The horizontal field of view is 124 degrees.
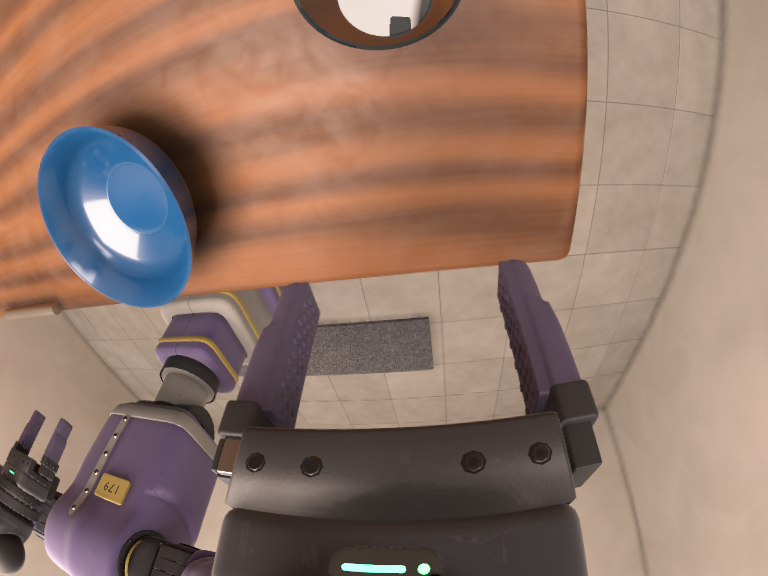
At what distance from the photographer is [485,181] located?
0.804 ft

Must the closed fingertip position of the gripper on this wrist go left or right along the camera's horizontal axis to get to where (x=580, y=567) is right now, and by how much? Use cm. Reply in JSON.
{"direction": "right", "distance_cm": 2.5}

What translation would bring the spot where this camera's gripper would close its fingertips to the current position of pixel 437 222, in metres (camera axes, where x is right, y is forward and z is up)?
(0.034, 0.140, 0.051)

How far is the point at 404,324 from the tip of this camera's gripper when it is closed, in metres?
1.384

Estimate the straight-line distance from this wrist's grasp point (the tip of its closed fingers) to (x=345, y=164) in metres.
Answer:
0.147

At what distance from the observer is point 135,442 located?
1.336 feet

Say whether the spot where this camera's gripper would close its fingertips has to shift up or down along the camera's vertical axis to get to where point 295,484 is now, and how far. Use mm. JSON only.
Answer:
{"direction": "down", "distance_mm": 39}

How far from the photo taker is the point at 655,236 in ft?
3.786

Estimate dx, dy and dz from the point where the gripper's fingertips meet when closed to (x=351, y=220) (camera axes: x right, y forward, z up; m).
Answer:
(-0.033, 0.142, 0.053)

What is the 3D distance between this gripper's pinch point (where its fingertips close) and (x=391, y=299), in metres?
1.307

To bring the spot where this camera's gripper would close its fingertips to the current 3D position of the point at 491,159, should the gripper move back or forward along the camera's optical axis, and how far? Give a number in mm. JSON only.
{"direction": "forward", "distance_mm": 103}

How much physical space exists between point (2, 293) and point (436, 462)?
742 mm

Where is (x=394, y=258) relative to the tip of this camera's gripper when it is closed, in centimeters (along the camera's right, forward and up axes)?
(0.1, 16.5, 2.5)

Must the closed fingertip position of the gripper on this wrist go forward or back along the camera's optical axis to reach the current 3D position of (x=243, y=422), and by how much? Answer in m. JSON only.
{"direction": "back", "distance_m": 0.048}

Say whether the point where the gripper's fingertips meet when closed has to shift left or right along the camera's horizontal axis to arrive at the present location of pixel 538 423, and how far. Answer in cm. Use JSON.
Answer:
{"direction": "right", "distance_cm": 2.3}

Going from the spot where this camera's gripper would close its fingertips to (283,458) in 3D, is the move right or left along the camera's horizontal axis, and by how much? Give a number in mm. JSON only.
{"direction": "left", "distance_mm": 28}

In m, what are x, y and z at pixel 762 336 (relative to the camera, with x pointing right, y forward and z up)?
(1.274, 0.694, -0.163)

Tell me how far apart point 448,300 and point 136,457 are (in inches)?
48.37

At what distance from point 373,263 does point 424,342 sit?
4.320ft

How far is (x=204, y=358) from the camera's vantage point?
0.576 metres
